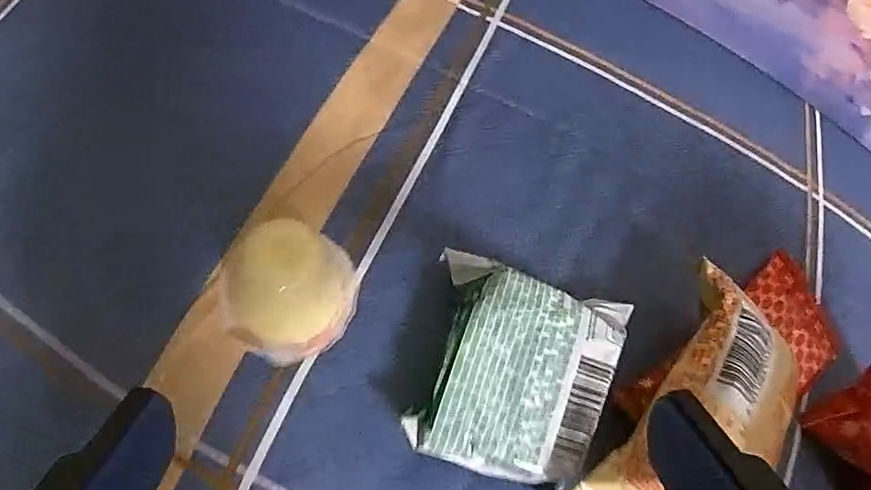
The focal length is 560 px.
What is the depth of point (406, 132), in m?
0.22
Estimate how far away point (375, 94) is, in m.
0.23
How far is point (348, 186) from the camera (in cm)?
21.1
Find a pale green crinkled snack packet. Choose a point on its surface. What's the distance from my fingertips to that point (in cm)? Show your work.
Where the fingertips would meet: at (406, 379), depth ≈ 13.1 cm
Pale green crinkled snack packet: at (513, 407), depth ≈ 16.0 cm
Ahead = object depth - fingertip depth = 16.0 - 13.1 = 2.9 cm
Right of the fingertips ≈ 3.2 cm
Down from the fingertips ≈ 1.7 cm
Total distance = √(ahead² + right² + down²) = √(2.9² + 3.2² + 1.7²) = 4.6 cm
